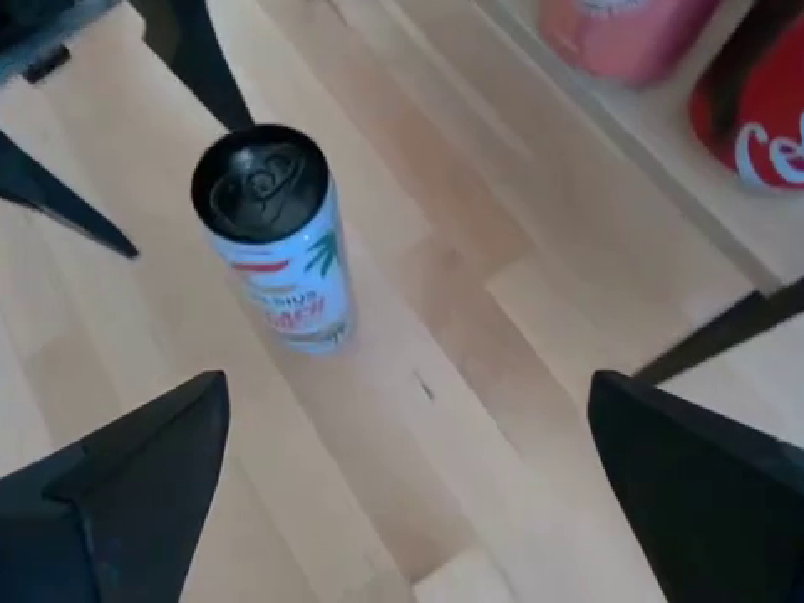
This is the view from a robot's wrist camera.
Is the tool tip closer to the slim white canned beverage at (265, 191) or the red Coca-Cola can at (796, 91)?
Options: the red Coca-Cola can | the slim white canned beverage
the slim white canned beverage

